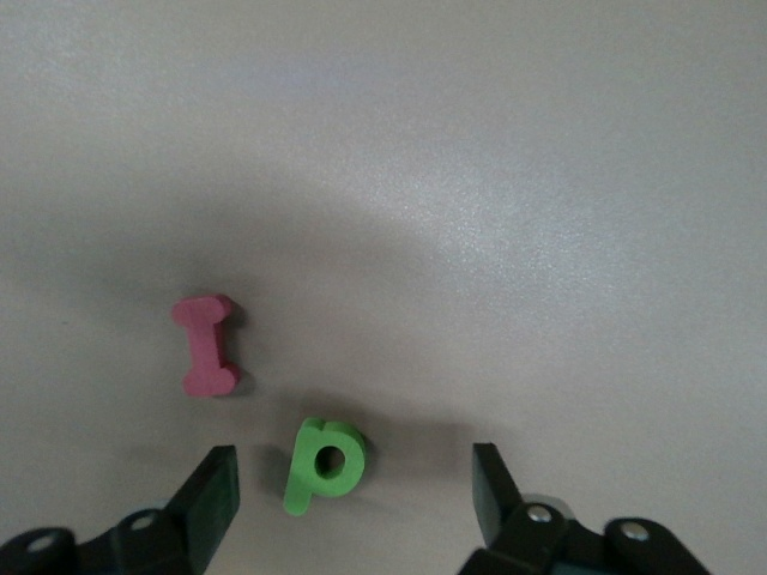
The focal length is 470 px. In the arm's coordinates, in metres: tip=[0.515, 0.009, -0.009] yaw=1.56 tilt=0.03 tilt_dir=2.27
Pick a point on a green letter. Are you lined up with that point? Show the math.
Green letter: pixel (320, 462)
Spot straight below the gripper: (355, 458)
Error right in the image ~ -0.011 m
Error up in the image ~ 0.000 m
Image right, in the arm's axes = (cos(yaw), sin(yaw)) = (cos(1.56), sin(1.56)) = (0.011, 1.000)
Image up, in the arm's axes = (-sin(yaw), cos(yaw)) = (-1.000, 0.011)
Move = error right * image right + error up * image up = -0.011 * (0.011, 1.000) + 0.000 * (-1.000, 0.011) = (0.000, -0.011) m
New position = tip + move = (0.515, 0.009) + (0.000, -0.011) = (0.515, -0.002) m
Distance to move = sqrt(0.000**2 + (-0.011)**2) = 0.011 m
Lined up (within 0.02 m)? 0.011 < 0.02, so yes
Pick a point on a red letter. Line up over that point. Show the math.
Red letter: pixel (207, 345)
Spot straight below the gripper: (355, 458)
Error right in the image ~ -0.045 m
Error up in the image ~ 0.044 m
Image right, in the arm's axes = (cos(yaw), sin(yaw)) = (cos(1.56), sin(1.56)) = (0.011, 1.000)
Image up, in the arm's axes = (-sin(yaw), cos(yaw)) = (-1.000, 0.011)
Move = error right * image right + error up * image up = -0.045 * (0.011, 1.000) + 0.044 * (-1.000, 0.011) = (-0.044, -0.045) m
New position = tip + move = (0.515, 0.009) + (-0.044, -0.045) = (0.471, -0.036) m
Distance to move = sqrt((-0.044)**2 + (-0.045)**2) = 0.063 m
Already lined up (within 0.02 m)? 0.063 >= 0.02, so no
